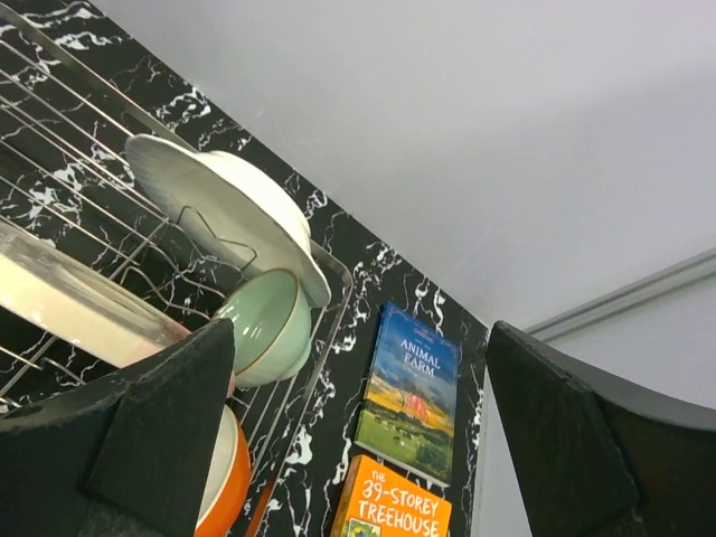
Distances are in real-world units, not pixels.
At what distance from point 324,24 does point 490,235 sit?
1.178 feet

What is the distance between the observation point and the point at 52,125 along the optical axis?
454mm

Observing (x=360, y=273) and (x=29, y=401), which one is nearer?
(x=29, y=401)

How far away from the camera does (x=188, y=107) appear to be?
0.583 metres

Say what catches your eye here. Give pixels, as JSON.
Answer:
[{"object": "white plate", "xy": [225, 206]}, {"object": "mint-green bowl", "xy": [263, 324]}]

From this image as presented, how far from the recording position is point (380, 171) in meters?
0.622

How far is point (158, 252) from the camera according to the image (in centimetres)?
46.3

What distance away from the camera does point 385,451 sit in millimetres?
512

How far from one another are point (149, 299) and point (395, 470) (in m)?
0.334

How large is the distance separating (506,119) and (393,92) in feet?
0.463

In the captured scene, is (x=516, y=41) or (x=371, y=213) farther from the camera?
(x=371, y=213)

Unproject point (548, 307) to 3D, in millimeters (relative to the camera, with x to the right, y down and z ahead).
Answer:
(303, 55, 709)

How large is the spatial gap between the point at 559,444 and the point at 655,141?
1.739 feet

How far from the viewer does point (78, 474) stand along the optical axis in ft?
0.225

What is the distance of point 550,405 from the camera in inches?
3.89

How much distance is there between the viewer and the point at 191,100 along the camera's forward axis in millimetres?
592

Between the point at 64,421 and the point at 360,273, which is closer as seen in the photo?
the point at 64,421

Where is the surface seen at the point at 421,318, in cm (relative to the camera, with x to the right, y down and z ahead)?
(9.0, 6.9, 67.6)
